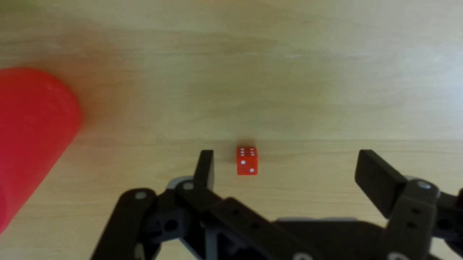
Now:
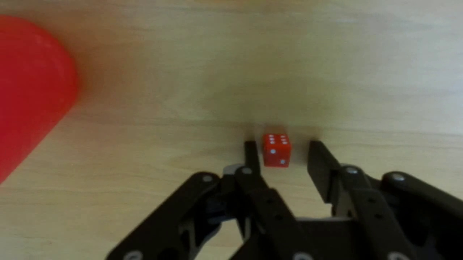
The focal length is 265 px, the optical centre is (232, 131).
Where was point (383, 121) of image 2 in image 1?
[333, 132]
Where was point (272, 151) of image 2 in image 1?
[243, 162]
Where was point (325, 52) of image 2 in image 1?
[279, 81]
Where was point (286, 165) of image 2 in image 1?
[255, 173]
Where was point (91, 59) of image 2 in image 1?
[92, 95]
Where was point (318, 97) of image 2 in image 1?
[278, 116]
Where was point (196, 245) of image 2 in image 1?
on the gripper
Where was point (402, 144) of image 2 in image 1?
[351, 150]
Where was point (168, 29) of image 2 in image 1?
[153, 69]
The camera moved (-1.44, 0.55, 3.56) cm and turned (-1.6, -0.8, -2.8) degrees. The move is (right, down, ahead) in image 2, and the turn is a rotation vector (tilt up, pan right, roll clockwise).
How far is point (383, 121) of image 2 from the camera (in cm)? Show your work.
Same point in image 1: (333, 132)
Lens distortion: small
Corrected for the turn = (333, 132) rotated by (1.6, 0.8, 2.8) degrees = (337, 130)
Disparity in x = 337 - 383 = -46 px
Pixels from centre = 337 - 232 = 105 px
Depth = (focal length * move right - pixels from centre * move ahead) / disparity = (265 * (-1.44) - 105 * 3.56) / (-46) = (-381.6 - 373.8) / (-46) = -755.4 / (-46) = 16.4 cm
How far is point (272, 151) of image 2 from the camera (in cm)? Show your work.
Same point in image 1: (243, 162)
Lens distortion: small
Corrected for the turn = (243, 162) rotated by (1.6, 0.8, 2.8) degrees = (245, 155)
Disparity in x = 245 - 272 = -27 px
Pixels from centre = 245 - 232 = 13 px
Depth = (focal length * move right - pixels from centre * move ahead) / disparity = (265 * (-1.44) - 13 * 3.56) / (-27) = (-381.6 - 46.28) / (-27) = -427.88 / (-27) = 15.8 cm
